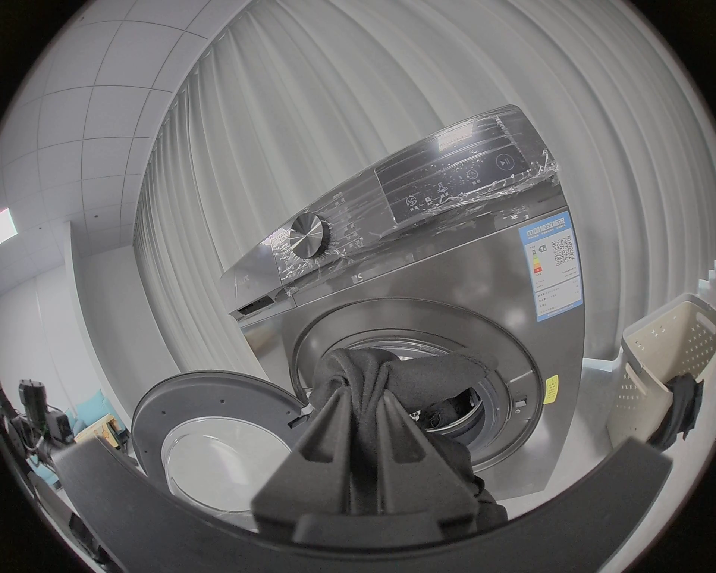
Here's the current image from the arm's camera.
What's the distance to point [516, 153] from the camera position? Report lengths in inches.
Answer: 5.3 inches
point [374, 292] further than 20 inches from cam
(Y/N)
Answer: N
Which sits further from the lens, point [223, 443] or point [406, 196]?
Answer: Point [223, 443]
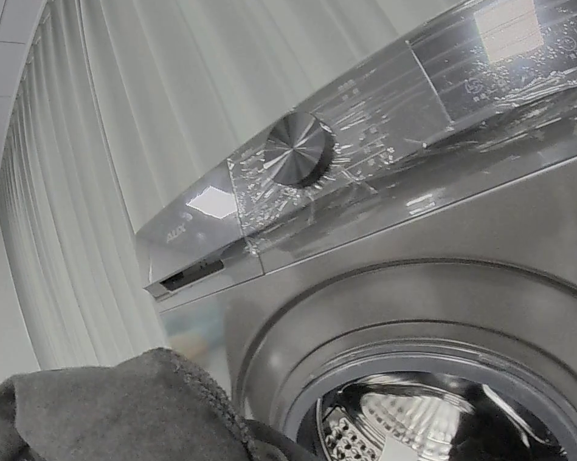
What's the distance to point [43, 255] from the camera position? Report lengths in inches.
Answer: 77.6 inches
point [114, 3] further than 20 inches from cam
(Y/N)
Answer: Y
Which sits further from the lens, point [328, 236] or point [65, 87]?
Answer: Point [65, 87]
